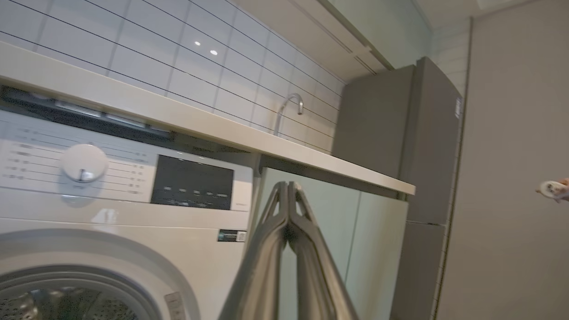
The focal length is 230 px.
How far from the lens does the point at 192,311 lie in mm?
404

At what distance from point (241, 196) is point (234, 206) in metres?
0.026

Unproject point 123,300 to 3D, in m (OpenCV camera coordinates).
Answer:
(-0.250, 0.219, 0.344)

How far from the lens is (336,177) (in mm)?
670

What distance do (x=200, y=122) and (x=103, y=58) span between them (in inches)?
23.26

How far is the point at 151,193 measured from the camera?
0.366m

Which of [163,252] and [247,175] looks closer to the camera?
[163,252]

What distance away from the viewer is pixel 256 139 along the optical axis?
0.465 m

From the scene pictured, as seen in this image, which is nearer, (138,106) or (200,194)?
(138,106)

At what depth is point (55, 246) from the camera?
0.294m

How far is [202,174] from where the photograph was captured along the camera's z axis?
0.424m

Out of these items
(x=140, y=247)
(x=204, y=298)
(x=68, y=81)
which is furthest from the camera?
(x=204, y=298)

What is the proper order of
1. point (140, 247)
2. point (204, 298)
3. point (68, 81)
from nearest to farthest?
point (68, 81) < point (140, 247) < point (204, 298)

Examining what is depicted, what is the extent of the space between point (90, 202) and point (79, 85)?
16.2cm

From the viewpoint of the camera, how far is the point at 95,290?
1.062 feet

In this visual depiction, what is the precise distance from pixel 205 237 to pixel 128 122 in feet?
0.770

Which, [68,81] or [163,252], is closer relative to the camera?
[68,81]

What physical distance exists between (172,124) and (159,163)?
0.074 m

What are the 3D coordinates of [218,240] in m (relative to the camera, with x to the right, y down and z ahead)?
(-0.124, 0.151, 0.426)

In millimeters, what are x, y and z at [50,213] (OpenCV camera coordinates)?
(-314, 72, 291)

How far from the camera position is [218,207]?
1.425 feet

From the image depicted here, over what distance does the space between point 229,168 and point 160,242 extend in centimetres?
17.5

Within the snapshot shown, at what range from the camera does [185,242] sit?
387mm
